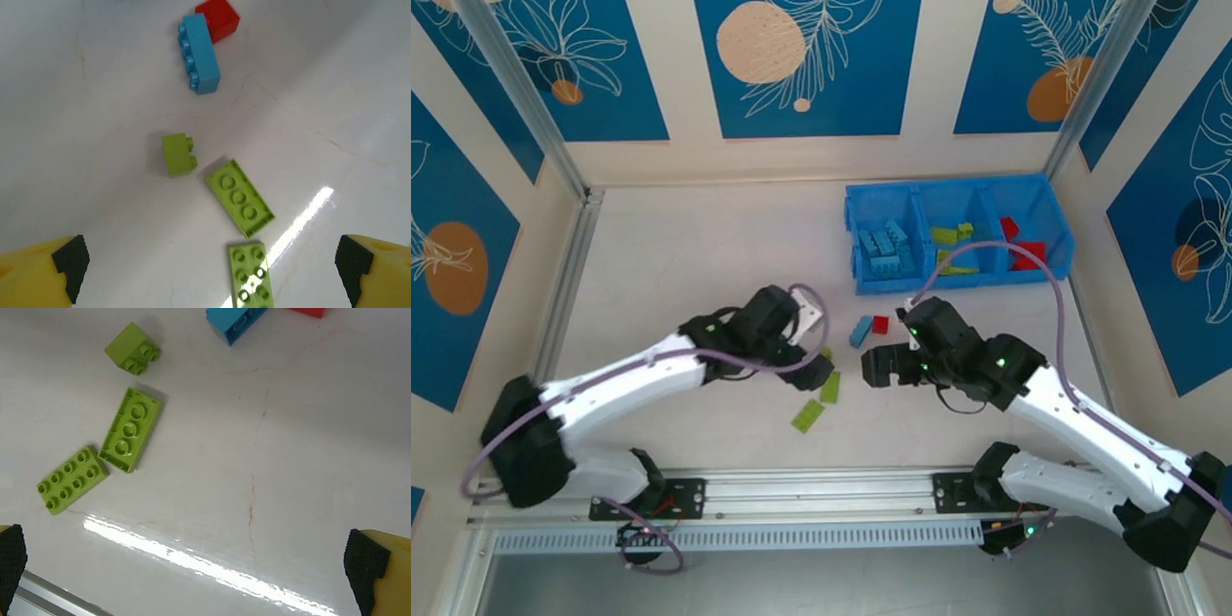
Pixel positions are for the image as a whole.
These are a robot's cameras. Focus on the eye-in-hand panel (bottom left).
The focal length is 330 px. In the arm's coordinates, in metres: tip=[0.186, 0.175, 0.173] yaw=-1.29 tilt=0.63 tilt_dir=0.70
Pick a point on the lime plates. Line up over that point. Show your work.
Lime plates: at (130, 429)
Where the gripper would land: (245, 490)
Error right in the image ≈ -0.092 m
Error up in the image ≈ 0.047 m
Image right, in the arm's axes = (cos(yaw), sin(yaw)) = (cos(-1.29), sin(-1.29)) = (0.277, -0.961)
Image up, in the arm's axes = (-sin(yaw), cos(yaw)) = (0.961, 0.277)
Move = error right × image right + error up × image up = -0.092 × (0.277, -0.961) + 0.047 × (0.961, 0.277) = (0.020, 0.101) m
New position = tip + move = (0.186, 0.175) + (0.020, 0.101) = (0.206, 0.276) m
Length of the move = √(0.020² + 0.101²) = 0.103 m
Lined up to begin with (within 0.02 m)? 0.103 ≥ 0.02, so no
